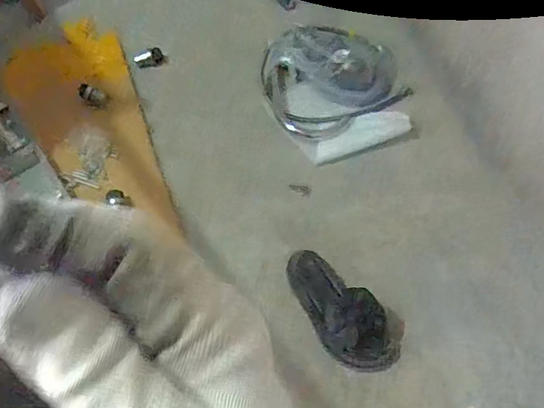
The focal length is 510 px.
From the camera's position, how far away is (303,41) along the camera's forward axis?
1.202 m

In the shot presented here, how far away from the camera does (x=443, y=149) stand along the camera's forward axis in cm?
106.9

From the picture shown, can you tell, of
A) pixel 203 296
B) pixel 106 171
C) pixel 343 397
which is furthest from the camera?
pixel 106 171

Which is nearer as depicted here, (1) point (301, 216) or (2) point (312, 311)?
(2) point (312, 311)

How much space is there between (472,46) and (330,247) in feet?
1.724

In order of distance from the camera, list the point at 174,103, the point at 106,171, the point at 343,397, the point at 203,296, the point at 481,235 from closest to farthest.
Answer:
the point at 203,296
the point at 343,397
the point at 481,235
the point at 106,171
the point at 174,103

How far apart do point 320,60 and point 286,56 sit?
0.086 metres

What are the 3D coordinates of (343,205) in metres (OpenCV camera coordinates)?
(0.147, 0.002, 1.050)

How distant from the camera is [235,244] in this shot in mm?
1009

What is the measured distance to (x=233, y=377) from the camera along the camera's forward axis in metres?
0.135

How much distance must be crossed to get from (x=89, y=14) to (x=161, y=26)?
0.713 ft

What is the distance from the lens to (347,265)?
976 millimetres

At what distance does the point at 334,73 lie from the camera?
117.4 cm

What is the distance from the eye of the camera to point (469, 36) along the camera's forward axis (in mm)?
1089

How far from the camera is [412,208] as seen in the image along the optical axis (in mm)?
1033

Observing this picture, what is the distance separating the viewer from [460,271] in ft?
3.104

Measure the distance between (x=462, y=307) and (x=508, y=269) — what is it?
123mm

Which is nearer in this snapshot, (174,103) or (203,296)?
(203,296)

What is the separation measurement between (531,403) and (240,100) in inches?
33.21

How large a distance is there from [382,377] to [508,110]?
0.541 metres

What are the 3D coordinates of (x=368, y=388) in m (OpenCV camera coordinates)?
(0.160, 0.305, 0.848)

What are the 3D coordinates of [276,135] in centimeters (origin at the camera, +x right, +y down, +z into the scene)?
(0.9, -15.3, 114.9)

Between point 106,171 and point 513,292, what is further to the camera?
point 106,171
